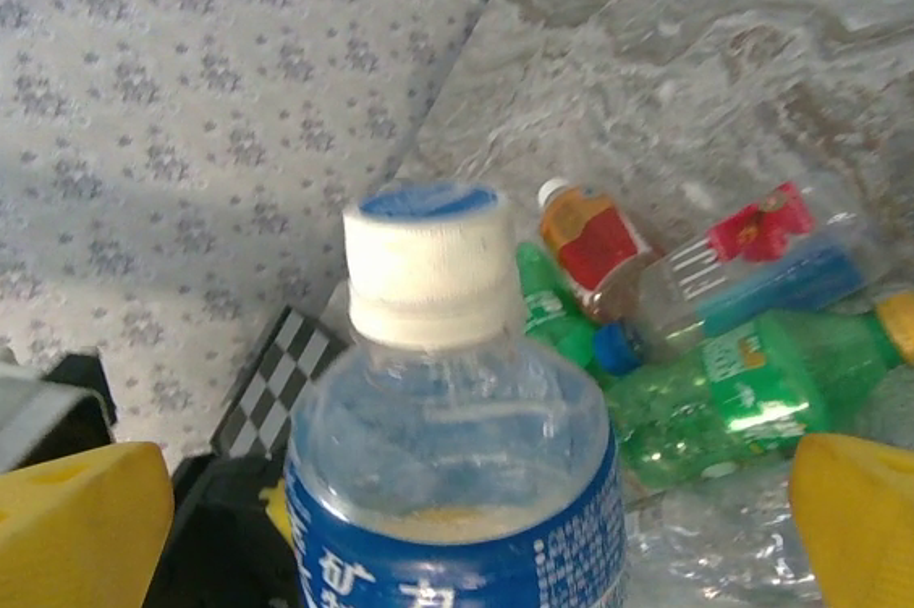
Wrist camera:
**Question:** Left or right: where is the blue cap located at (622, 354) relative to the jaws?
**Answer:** right

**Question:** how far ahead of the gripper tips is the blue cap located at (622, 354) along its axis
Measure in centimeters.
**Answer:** ~23.0 centimeters

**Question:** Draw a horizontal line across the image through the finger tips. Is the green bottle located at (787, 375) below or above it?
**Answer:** above

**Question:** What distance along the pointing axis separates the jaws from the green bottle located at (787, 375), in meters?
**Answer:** ~0.151 meters

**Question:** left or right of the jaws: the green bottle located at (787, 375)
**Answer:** right

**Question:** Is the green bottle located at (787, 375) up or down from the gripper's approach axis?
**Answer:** down

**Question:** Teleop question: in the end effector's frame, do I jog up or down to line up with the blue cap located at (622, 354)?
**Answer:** down

